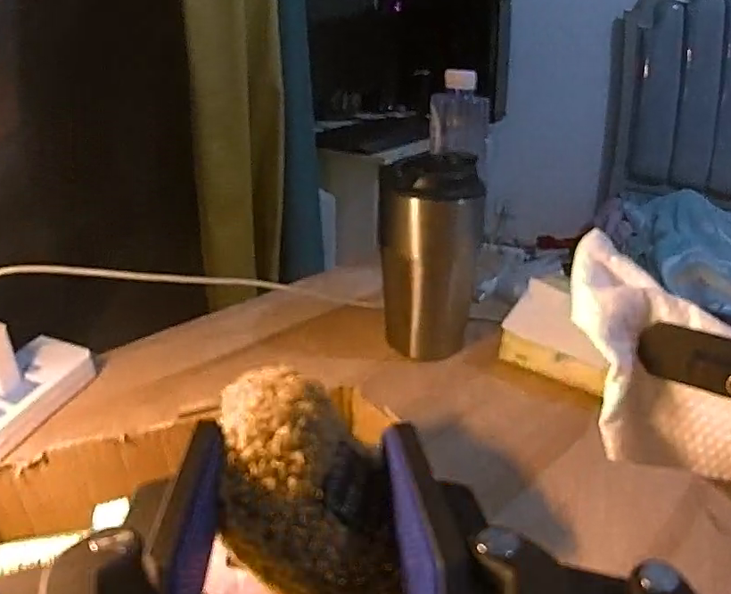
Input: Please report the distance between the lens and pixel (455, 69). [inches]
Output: 65.9 inches
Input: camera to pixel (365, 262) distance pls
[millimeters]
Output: 659 millimeters
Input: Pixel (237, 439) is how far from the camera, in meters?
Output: 0.112 meters
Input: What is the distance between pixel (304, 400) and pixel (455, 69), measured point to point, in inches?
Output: 69.4 inches
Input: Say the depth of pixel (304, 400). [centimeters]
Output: 12.1 centimeters
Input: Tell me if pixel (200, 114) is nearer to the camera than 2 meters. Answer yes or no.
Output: yes
